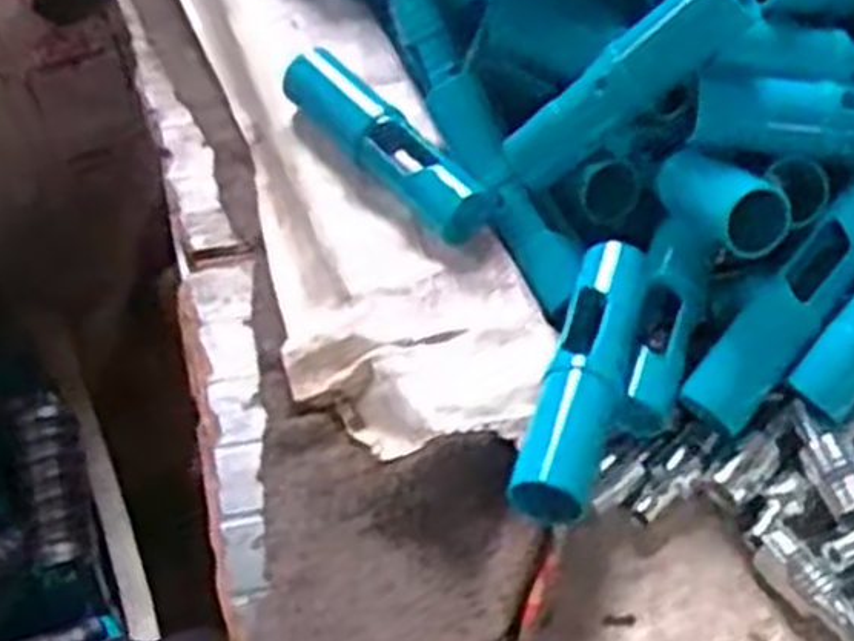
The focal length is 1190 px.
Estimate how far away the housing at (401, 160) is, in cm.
54.6
